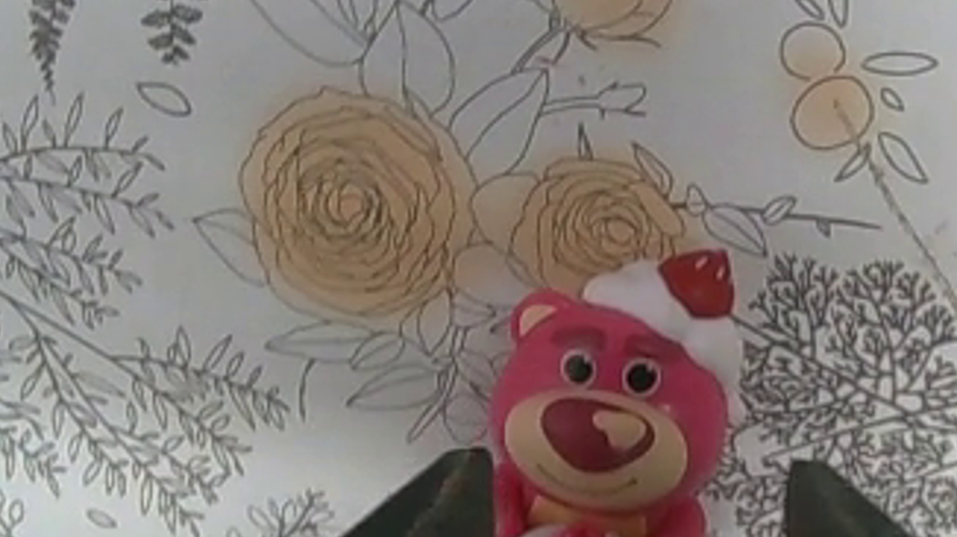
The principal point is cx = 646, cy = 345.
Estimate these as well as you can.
<question>Tell me the x, y and z of the red-and-white hat as seen from the camera, in mm, with x right, y down, z forward.</question>
<answer>(5, -7, 171)</answer>
<question>What is the vector from the point where the gripper's fingertips close together to the glossy pink plastic bear figurine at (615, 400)? Camera axes: x right, y down, z forward. Unit: mm.</question>
<answer>(-3, -10, 11)</answer>
